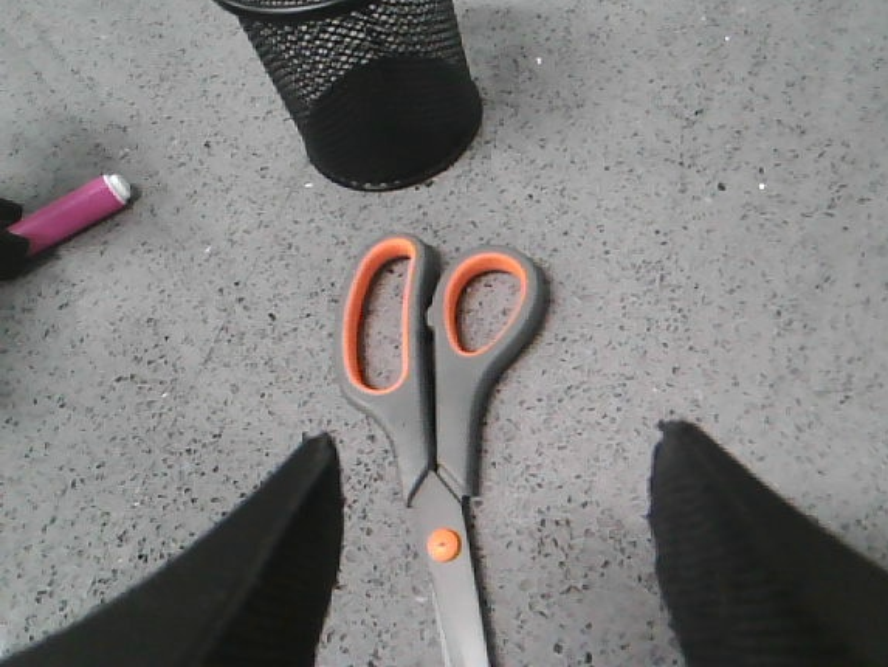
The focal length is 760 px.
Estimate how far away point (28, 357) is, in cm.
30.7
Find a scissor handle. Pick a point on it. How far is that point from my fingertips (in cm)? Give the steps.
Where the fingertips would meet: pixel (506, 485), depth ≈ 11.7 cm
Scissor handle: pixel (400, 407), depth ≈ 25.7 cm
Ahead = object depth - fingertip depth = 25.7 - 11.7 = 14.0 cm
Right of the fingertips ≈ -3.5 cm
Down from the fingertips ≈ 1.2 cm
Total distance = sqrt(ahead^2 + right^2 + down^2) = sqrt(14.0^2 + (-3.5)^2 + 1.2^2) = 14.5 cm
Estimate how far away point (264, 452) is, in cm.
26.7
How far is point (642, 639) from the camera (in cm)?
21.7
